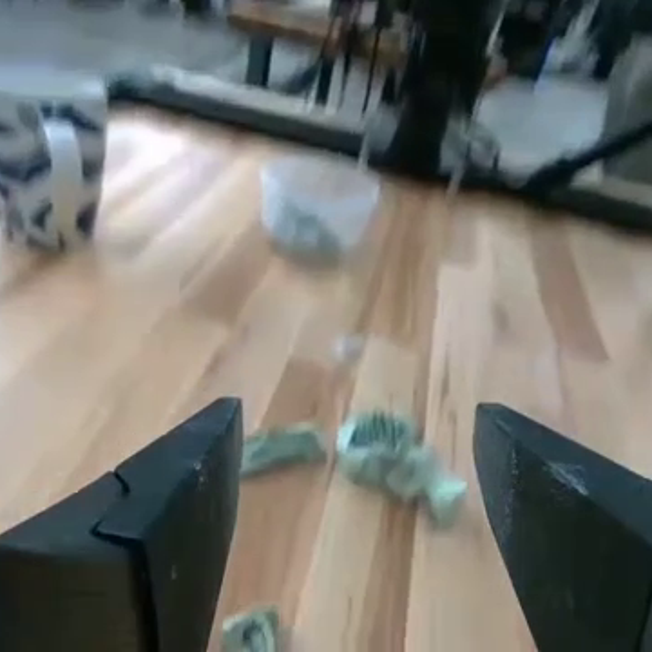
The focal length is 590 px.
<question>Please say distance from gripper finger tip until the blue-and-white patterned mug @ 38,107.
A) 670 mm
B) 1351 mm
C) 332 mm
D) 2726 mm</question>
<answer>C) 332 mm</answer>
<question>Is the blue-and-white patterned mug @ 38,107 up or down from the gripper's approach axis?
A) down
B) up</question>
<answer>B) up</answer>
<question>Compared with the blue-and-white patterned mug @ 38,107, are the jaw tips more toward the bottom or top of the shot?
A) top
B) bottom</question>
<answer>B) bottom</answer>
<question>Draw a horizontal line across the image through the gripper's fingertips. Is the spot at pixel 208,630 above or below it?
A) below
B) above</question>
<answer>A) below</answer>
